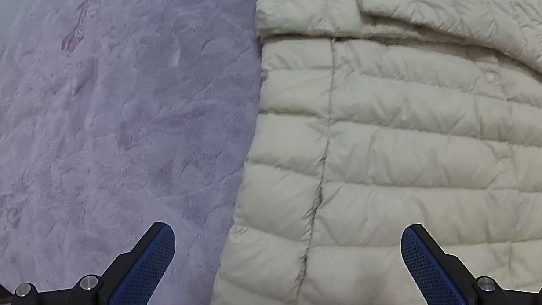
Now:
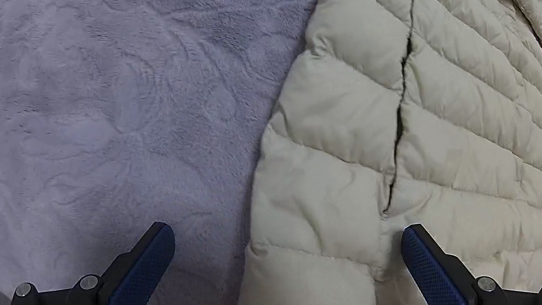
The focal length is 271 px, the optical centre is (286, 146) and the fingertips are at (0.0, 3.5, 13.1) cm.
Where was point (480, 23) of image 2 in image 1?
[428, 121]
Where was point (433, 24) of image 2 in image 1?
[352, 159]
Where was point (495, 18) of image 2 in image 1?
[461, 94]
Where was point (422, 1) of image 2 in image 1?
[339, 139]
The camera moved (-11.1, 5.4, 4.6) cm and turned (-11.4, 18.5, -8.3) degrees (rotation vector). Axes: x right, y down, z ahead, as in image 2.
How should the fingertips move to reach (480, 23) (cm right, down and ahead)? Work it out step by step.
In image 1: (428, 121)
Lens distortion: too large to triangulate
Estimated depth ≈ 16.9 cm
Right of the camera ≈ 16.6 cm
Down from the camera ≈ -10.5 cm
From the fingertips = (right, down, depth) - fingertips = (16.6, -10.5, 16.9) - (0.0, 3.5, 13.1) = (16.6, -14.0, 3.8) cm
Would closing now pinch that exact spot? no
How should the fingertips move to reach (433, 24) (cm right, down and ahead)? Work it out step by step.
In image 1: (352, 159)
Lens distortion: too large to triangulate
Estimated depth ≈ 14.8 cm
Right of the camera ≈ 9.8 cm
Down from the camera ≈ -8.1 cm
From the fingertips = (right, down, depth) - fingertips = (9.8, -8.1, 14.8) - (0.0, 3.5, 13.1) = (9.8, -11.6, 1.7) cm
Would closing now pinch that exact spot? no
